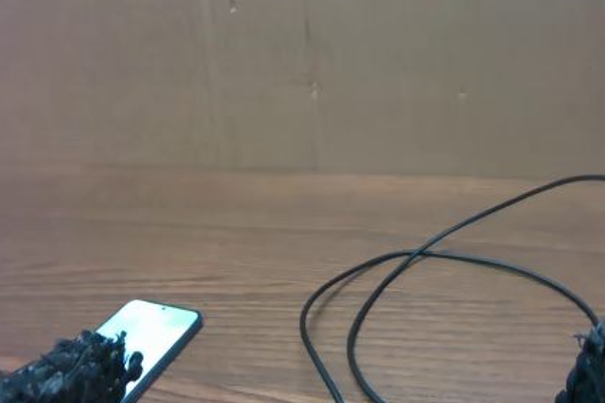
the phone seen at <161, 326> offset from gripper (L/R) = Left by 0.16 m
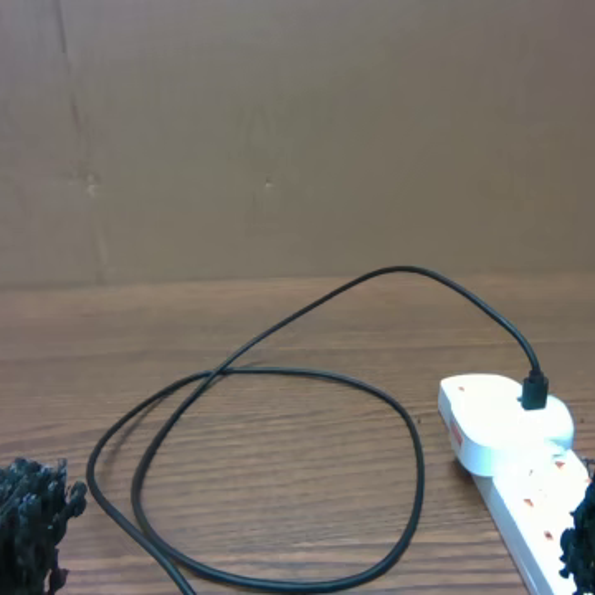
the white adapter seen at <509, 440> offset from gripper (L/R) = Right by 0.10 m
